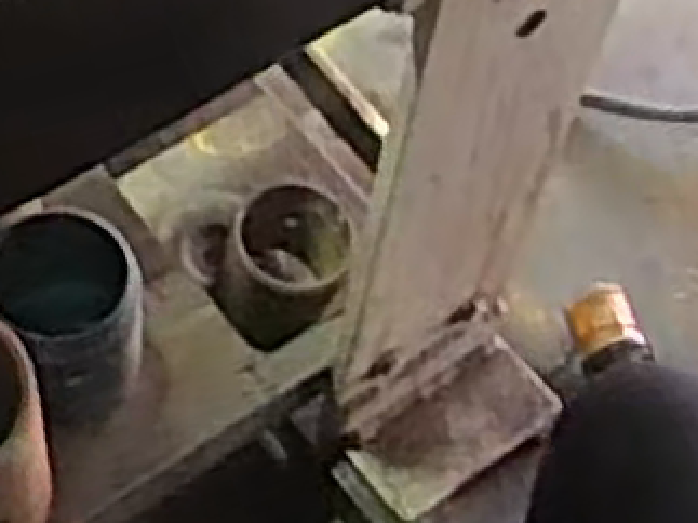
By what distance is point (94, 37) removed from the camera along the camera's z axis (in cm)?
81.3

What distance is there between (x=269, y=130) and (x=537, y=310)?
0.767 ft

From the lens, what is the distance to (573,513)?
2.327ft

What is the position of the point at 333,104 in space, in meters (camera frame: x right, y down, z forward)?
(-0.010, -0.107, 1.051)

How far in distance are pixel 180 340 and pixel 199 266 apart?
0.419ft

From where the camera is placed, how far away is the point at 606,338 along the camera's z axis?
108.6 cm

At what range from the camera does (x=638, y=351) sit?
1.07 meters

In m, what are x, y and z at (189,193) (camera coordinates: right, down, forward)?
(-0.114, -0.049, 1.095)

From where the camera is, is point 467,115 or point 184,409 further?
point 184,409

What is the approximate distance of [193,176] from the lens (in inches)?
43.72

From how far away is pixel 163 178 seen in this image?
1.11 meters

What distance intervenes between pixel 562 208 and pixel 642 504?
1.504 feet

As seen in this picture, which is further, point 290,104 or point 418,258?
point 290,104

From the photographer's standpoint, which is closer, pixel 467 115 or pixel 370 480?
pixel 467 115

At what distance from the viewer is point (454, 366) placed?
1063 mm

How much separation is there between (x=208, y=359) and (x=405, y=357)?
5.01 inches

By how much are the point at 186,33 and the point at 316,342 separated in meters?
0.22

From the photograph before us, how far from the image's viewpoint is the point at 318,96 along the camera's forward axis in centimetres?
105.4

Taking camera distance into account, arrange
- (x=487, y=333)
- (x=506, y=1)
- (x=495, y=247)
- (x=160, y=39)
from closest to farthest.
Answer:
(x=506, y=1) < (x=160, y=39) < (x=495, y=247) < (x=487, y=333)

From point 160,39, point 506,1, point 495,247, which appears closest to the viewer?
point 506,1

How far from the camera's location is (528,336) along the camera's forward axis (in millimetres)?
1139

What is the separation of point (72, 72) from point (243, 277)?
21.3 cm

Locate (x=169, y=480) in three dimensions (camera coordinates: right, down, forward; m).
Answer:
(-0.107, 0.131, 0.915)
